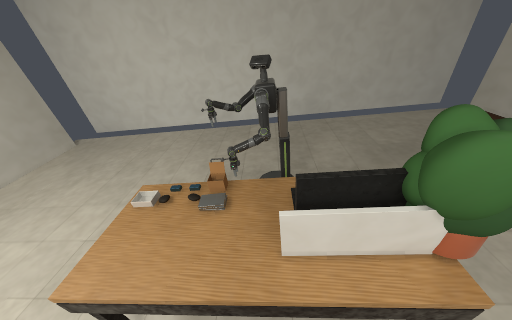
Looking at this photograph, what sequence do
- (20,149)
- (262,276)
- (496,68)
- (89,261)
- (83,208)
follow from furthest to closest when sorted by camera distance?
(20,149)
(496,68)
(83,208)
(89,261)
(262,276)

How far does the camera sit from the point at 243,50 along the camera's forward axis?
4211 mm

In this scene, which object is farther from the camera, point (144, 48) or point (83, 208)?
point (144, 48)

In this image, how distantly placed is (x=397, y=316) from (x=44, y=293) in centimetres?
291.4

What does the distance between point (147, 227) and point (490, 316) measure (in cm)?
252.9

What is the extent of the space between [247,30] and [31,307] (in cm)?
507.6

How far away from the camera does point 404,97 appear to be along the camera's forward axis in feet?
15.06

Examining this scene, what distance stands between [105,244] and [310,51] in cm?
472.1

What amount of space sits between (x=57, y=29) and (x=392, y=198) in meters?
6.81

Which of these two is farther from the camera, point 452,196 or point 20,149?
point 20,149

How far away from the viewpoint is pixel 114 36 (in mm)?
4186

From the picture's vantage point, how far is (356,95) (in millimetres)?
4621

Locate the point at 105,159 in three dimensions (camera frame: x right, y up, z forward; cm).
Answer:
(-325.6, 1.1, 404.0)

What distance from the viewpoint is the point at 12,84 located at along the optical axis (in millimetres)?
3758

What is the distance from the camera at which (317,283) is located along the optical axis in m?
0.95

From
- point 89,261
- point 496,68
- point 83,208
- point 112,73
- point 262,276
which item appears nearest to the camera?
point 262,276

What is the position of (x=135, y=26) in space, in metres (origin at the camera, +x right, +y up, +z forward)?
(-2.622, 2.905, 4.063)

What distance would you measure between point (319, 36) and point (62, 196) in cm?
566.8

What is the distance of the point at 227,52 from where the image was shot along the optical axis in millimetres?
4248

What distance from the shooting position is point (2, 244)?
7.768 feet

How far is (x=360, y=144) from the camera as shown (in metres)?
3.40

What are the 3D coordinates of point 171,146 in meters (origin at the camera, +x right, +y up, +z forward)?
(-1.908, 0.305, 4.216)

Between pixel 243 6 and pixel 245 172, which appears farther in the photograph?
pixel 243 6
